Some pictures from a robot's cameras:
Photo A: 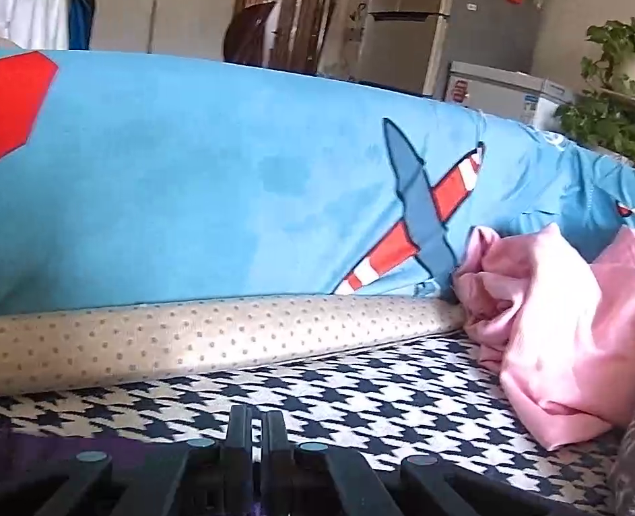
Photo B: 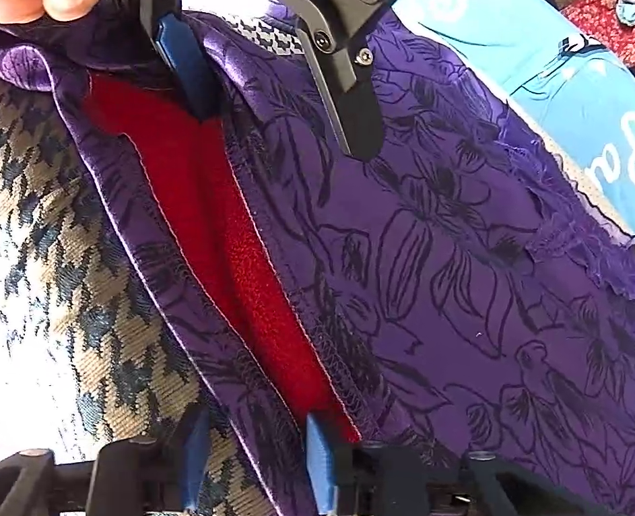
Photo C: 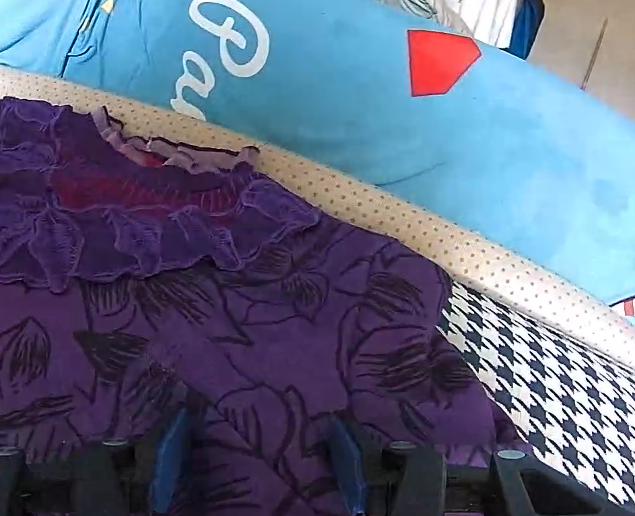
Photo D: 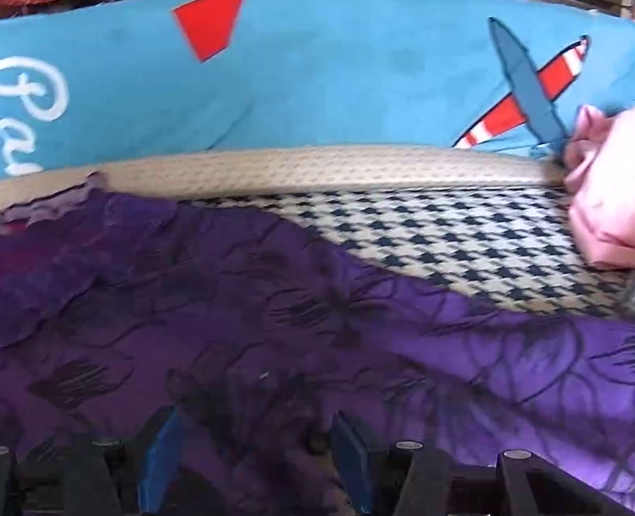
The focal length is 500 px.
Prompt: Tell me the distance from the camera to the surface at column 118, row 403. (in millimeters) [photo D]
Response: Around 227 millimetres.

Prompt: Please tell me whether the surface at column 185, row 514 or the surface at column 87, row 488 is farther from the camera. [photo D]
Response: The surface at column 185, row 514.

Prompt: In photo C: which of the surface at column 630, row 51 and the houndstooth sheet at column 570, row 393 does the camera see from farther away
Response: The surface at column 630, row 51.

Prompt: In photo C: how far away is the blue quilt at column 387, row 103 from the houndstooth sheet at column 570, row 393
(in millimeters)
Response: Around 248 millimetres.

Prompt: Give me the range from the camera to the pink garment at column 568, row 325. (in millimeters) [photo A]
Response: Around 314 millimetres.

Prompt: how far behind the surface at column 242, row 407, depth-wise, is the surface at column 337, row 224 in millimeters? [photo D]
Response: Around 160 millimetres.

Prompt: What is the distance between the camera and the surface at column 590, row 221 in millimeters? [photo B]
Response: Around 438 millimetres.

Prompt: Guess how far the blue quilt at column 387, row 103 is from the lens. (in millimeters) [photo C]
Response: Around 376 millimetres.

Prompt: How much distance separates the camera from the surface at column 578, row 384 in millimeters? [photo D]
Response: Around 217 millimetres.

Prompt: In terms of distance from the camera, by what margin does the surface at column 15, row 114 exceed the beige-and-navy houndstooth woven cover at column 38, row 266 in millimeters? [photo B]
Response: Around 25 millimetres.

